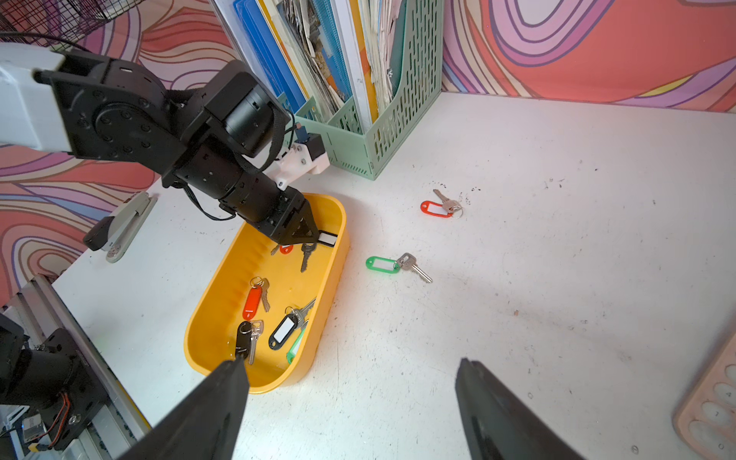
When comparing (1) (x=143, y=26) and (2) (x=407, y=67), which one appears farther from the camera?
(1) (x=143, y=26)

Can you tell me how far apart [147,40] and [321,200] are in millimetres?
596

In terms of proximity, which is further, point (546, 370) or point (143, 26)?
point (143, 26)

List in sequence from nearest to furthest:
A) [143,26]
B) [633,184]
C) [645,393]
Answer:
[645,393] < [633,184] < [143,26]

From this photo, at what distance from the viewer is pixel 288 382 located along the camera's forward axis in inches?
10.95

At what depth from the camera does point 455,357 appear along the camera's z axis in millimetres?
291

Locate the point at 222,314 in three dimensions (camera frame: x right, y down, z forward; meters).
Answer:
(-0.187, 0.111, 0.363)

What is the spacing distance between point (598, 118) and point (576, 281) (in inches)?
11.23

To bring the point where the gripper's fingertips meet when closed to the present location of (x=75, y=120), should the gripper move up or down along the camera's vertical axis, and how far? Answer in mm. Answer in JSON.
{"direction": "up", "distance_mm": 128}

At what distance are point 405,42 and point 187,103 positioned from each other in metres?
0.311

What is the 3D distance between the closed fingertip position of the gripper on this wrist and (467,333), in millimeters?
251

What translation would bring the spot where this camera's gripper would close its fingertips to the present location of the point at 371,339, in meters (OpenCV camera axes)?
(0.019, 0.078, 0.228)

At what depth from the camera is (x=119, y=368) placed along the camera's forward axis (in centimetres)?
38.6

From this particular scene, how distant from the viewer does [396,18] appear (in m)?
0.356

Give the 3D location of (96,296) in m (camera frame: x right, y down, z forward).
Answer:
(-0.482, 0.116, 0.479)

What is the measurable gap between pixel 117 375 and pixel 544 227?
0.640m

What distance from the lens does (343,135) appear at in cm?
42.0

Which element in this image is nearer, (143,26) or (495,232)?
(495,232)

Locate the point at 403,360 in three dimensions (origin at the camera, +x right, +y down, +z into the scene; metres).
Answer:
(0.056, 0.143, 0.302)

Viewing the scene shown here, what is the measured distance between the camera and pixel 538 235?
340 mm

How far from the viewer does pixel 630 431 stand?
229 mm

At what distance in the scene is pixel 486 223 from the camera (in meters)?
0.367

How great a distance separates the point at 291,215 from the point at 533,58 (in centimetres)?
48.7

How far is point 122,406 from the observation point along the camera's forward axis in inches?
13.81

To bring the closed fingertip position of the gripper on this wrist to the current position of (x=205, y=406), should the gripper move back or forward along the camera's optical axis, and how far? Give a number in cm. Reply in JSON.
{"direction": "back", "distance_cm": 2.3}

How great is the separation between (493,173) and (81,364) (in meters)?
0.693

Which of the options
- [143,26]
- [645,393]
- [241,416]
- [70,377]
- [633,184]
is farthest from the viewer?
[143,26]
